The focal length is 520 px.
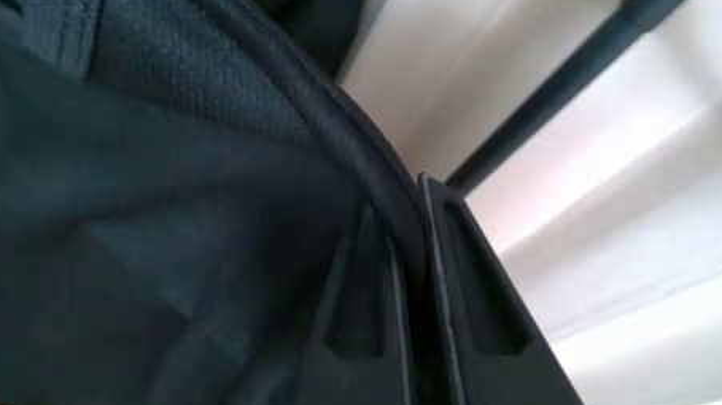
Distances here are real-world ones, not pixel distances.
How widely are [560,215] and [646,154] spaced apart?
0.416 ft

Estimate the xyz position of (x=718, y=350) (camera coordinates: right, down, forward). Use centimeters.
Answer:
(39.8, 16.5, 55.5)

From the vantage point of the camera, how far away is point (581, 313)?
66.2 centimetres

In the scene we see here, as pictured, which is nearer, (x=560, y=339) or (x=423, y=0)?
(x=423, y=0)

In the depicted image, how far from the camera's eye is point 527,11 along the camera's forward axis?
1.578 feet

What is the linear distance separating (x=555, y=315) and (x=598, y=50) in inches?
19.83

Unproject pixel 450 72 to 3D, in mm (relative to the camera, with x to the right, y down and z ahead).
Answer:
(98, -141, 558)

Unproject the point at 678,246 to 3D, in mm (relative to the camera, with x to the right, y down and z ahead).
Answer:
(334, 47, 531)

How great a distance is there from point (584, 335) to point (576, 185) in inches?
9.11

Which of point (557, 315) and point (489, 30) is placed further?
point (557, 315)

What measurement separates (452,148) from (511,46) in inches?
6.02

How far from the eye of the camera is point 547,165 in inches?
22.77

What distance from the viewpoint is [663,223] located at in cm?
52.9

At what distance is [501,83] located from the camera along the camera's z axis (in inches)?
21.22

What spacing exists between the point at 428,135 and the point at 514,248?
191 mm

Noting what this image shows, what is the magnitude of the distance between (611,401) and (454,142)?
42.3 centimetres

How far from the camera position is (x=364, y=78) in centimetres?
63.7

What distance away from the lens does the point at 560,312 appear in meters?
0.686

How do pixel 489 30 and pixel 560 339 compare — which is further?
pixel 560 339

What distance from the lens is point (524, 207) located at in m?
0.630

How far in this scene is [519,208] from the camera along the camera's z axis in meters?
0.635
